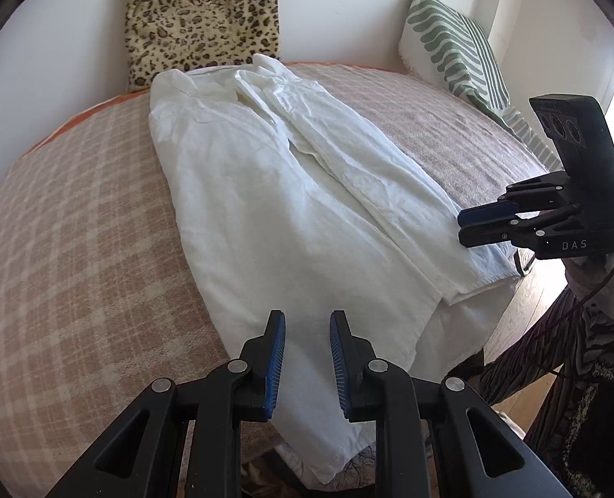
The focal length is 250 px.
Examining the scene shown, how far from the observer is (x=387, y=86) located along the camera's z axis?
1.471 ft

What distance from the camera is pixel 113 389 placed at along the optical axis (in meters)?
0.089

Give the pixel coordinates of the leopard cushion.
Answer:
(201, 25)

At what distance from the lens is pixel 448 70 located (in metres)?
0.570

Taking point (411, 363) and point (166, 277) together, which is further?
point (166, 277)

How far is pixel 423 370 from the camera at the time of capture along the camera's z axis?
12.0 centimetres

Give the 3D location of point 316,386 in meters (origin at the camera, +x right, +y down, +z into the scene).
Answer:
(0.004, 0.061, 0.100)

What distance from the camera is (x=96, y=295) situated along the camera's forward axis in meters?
0.119

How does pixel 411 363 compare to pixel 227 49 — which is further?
pixel 227 49

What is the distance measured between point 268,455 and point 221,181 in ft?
0.531

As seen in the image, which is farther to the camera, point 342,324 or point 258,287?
point 258,287

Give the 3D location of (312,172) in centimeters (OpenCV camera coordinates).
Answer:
(0.4, -6.1, 19.3)

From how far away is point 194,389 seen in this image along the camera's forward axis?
0.067 metres

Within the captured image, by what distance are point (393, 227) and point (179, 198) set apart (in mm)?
142

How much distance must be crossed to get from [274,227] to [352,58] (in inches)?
31.06

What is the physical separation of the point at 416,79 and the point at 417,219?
2.372ft

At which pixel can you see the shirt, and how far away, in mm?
[247,210], 143 mm

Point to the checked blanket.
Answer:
[78,243]

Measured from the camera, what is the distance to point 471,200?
0.215 m

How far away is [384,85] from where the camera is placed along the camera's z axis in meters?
0.445
